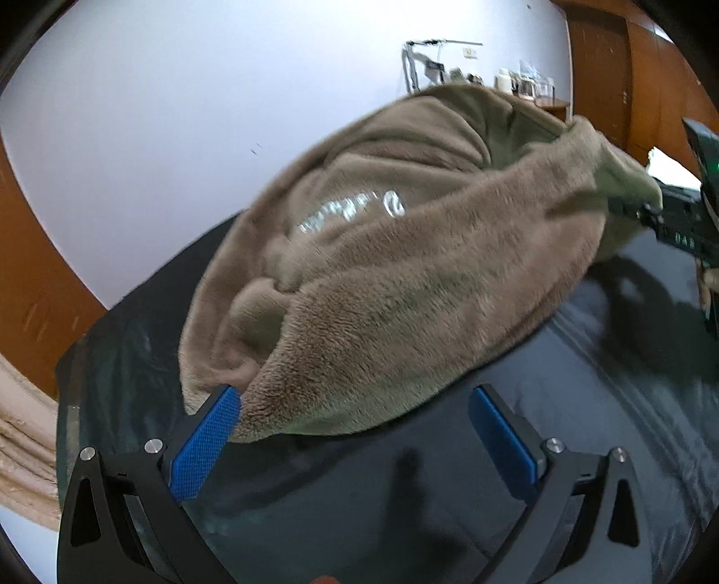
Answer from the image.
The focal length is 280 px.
Q: Along the viewing direction, how far away is the point at <423, 395>? (in millimeters)
A: ~119 mm
Q: Would the point at <385, 100> be more than 1900 mm from the camera in this shot?
A: No
Q: Could you estimate how far the dark bedcover at <562, 404> is from the camera? (in millimeters)
It may not be in the frame, in which case answer absent.
A: ~112 mm
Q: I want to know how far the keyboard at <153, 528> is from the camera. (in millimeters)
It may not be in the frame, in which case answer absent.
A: absent
